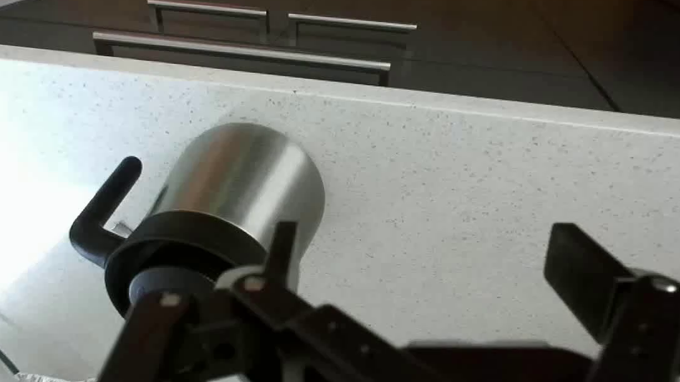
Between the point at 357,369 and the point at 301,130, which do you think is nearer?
the point at 357,369

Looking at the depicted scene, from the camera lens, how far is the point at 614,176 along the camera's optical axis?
0.378m

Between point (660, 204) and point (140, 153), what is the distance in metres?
0.455

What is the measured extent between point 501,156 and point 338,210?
15.2cm

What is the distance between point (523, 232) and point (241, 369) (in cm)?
35.3

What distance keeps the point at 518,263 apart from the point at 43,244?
1.707 ft

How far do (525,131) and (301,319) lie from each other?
32.8 centimetres

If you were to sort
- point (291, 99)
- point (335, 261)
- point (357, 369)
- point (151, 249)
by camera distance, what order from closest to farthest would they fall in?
point (357, 369) < point (151, 249) < point (291, 99) < point (335, 261)

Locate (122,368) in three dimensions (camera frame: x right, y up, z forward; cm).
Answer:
(-4.1, -3.4, 8.7)

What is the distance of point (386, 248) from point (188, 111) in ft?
0.735

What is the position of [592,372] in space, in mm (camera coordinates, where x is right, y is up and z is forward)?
(44, -32, 82)

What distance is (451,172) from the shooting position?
39.7cm

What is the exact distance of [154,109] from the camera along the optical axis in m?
0.413

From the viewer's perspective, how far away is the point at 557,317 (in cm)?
46.2

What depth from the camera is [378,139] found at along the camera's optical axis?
39.5cm

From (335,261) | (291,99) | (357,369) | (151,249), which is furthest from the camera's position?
(335,261)

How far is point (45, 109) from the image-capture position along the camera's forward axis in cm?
43.1

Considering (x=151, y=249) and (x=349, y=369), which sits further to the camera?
(x=151, y=249)

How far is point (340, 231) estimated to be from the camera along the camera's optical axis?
0.449 meters

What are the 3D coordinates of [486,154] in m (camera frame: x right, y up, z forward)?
(0.122, 0.030, 0.387)

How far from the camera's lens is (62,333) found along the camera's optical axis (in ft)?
2.068

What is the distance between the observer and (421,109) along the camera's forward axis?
37.8 centimetres
